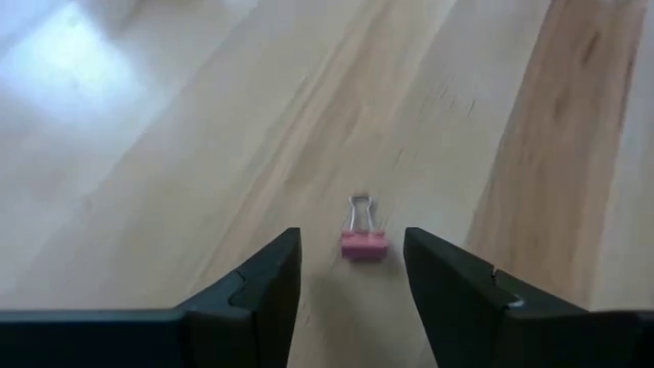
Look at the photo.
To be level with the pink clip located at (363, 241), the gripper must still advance 8 mm.
